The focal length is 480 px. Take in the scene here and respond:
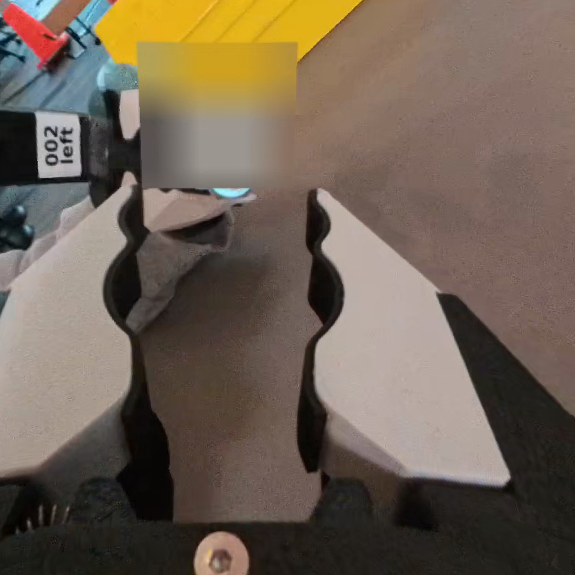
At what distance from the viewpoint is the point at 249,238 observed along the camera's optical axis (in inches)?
14.74

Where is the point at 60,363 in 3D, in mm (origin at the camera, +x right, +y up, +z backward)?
(-38, -12, -76)

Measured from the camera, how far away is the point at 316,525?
0.189ft

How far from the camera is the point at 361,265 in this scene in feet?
0.340

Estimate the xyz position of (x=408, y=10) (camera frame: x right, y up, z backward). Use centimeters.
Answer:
(9.5, 22.7, -37.8)

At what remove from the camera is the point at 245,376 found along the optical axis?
0.326 m

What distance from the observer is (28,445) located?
0.212 ft

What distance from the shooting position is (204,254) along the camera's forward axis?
394 mm

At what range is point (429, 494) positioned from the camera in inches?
2.63

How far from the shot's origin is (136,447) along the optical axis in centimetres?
34.5

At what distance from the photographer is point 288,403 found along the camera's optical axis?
0.302 metres

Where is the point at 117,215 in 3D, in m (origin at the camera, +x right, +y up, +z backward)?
(-0.042, 0.018, -0.111)
